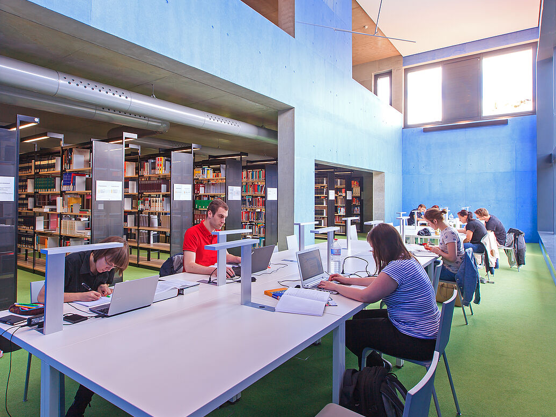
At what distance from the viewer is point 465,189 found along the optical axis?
39.6ft

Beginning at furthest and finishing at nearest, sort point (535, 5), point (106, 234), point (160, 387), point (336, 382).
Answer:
point (535, 5), point (106, 234), point (336, 382), point (160, 387)

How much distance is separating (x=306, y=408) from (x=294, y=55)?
18.7 feet

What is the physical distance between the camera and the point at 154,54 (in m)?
4.11

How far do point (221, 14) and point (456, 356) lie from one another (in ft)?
16.0

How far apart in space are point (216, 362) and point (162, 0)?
4155 millimetres

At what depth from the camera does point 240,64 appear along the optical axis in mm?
5237

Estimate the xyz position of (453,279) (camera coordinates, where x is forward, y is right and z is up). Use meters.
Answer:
(4.17, 1.92, -0.78)

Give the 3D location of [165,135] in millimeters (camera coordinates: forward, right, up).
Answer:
(9616, -3048, 1965)

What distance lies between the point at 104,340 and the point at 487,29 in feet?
41.2

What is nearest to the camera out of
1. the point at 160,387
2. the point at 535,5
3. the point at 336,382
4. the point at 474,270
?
the point at 160,387

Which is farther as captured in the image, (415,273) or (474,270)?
(474,270)

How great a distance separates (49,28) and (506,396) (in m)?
5.15

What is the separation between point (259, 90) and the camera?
5.65 m

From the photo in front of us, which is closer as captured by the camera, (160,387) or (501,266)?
(160,387)

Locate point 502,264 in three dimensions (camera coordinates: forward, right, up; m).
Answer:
(7.82, 4.58, -1.14)

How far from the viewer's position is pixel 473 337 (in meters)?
3.82

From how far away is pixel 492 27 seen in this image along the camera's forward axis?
1049 centimetres

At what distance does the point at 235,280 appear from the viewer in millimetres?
3036

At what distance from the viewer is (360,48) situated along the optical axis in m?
11.5

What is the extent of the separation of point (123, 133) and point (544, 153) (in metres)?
10.3

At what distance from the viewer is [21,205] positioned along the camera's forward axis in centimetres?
764

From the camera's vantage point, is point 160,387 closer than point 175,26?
Yes
